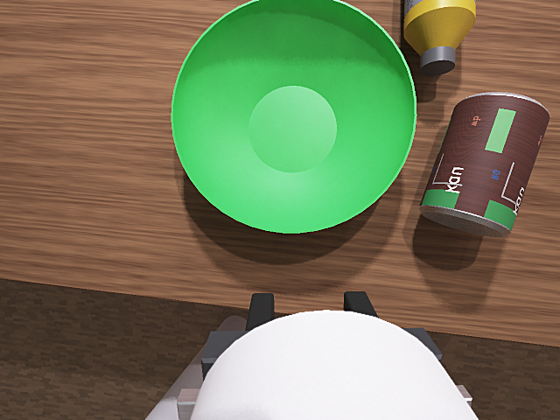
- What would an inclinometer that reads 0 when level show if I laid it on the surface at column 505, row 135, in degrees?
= 11
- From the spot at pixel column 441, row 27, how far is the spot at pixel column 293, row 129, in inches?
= 6
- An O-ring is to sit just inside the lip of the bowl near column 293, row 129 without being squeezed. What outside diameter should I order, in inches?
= 8
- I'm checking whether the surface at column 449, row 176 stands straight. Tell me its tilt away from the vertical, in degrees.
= 33
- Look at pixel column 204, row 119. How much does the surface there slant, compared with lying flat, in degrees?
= 39
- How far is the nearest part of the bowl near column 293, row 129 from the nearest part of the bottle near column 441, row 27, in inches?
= 1
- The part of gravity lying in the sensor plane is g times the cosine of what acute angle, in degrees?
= 85
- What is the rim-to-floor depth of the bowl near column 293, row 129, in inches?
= 2
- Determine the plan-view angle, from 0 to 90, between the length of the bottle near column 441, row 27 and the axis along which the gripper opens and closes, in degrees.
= 86
